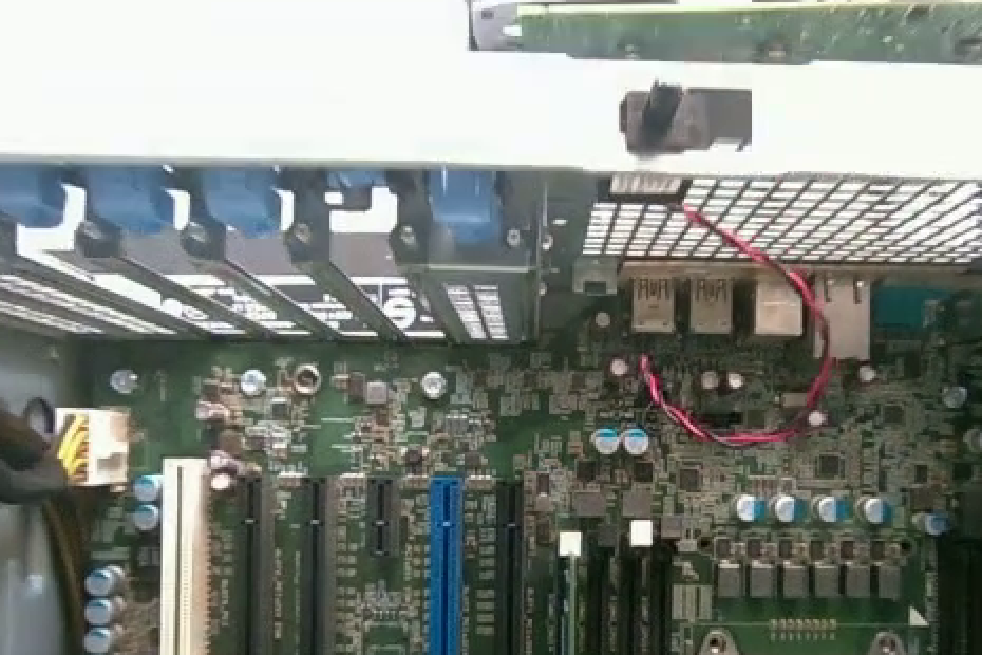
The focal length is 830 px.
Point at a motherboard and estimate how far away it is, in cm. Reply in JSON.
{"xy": [414, 577], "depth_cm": 27.1}
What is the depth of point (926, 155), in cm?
12.3
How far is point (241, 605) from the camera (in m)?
0.262
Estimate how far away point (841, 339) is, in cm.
24.6
